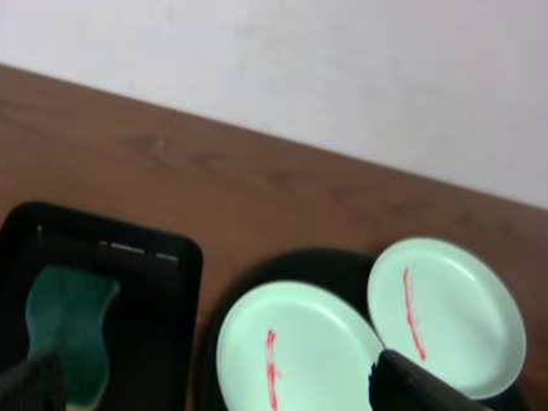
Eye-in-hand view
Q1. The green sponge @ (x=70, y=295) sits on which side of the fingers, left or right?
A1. left

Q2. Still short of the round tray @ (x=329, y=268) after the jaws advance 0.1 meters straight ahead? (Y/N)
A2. Y

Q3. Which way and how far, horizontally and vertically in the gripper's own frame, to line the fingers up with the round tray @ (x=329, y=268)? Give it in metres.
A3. right 0.132 meters, down 0.189 meters

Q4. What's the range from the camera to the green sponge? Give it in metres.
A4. about 0.353 meters

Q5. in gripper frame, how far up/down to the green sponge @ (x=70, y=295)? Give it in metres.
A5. down 0.137 meters

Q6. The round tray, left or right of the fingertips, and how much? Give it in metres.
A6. right 0.132 meters

